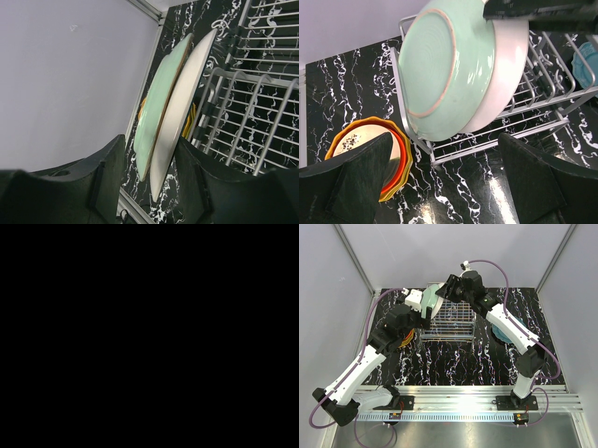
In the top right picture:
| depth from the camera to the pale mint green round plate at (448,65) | 0.195 m. |
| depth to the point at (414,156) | 0.461 m. |
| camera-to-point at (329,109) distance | 0.530 m. |
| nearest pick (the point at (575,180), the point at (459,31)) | The point at (575,180). |
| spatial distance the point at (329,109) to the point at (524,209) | 0.587 m. |
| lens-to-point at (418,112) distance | 0.236 m. |
